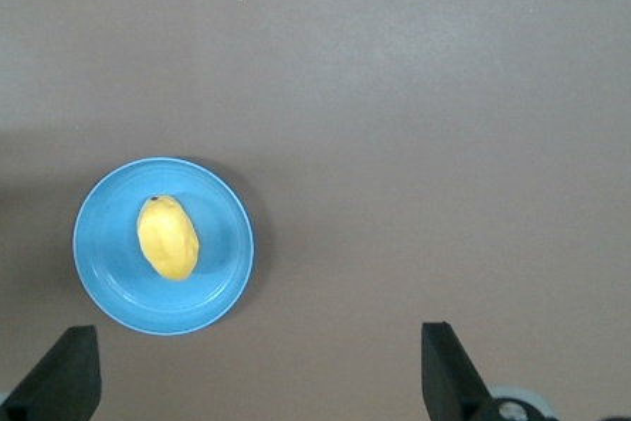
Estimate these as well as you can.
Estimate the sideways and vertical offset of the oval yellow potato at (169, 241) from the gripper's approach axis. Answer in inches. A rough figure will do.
Aligning the claw with the oval yellow potato at (169, 241) in gripper coordinates takes 4in left and 4in down.

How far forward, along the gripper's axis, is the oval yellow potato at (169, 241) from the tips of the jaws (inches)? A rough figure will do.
About 15in.

